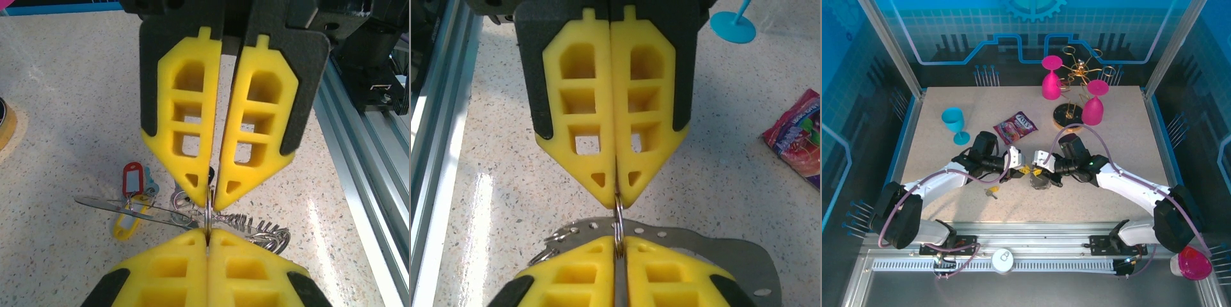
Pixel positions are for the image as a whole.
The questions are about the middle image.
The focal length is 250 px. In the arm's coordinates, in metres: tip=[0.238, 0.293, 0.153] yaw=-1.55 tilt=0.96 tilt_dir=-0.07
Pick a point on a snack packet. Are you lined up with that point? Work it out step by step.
Snack packet: at (801, 138)
Spot straight below the gripper: (599, 273)
Error right in the picture ~ 0.215 m
Error up in the picture ~ 0.132 m
Picture right, in the arm's axes = (cos(yaw), sin(yaw)) = (cos(-1.55), sin(-1.55)) = (0.021, -1.000)
Picture up, in the arm's axes = (-sin(yaw), cos(yaw)) = (1.000, 0.021)
Move = error right * picture right + error up * picture up = 0.215 * (0.021, -1.000) + 0.132 * (1.000, 0.021) = (0.137, -0.212) m
Goal = tip + move = (0.238, 0.293) + (0.137, -0.212) = (0.375, 0.081) m
Length of the move = sqrt(0.137**2 + (-0.212)**2) = 0.252 m
Lined up (within 0.02 m)? 0.252 >= 0.02, so no
